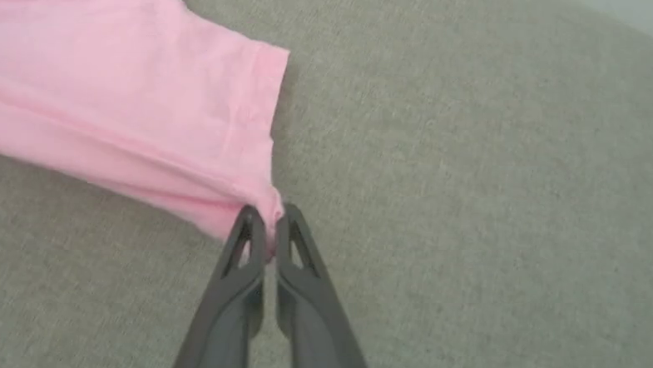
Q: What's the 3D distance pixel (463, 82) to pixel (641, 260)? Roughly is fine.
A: about 14 cm
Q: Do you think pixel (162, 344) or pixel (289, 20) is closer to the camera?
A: pixel (162, 344)
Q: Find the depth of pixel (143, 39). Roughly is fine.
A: about 19 cm
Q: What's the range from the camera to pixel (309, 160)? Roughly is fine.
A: about 21 cm
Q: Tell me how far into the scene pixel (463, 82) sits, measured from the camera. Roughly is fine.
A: about 26 cm
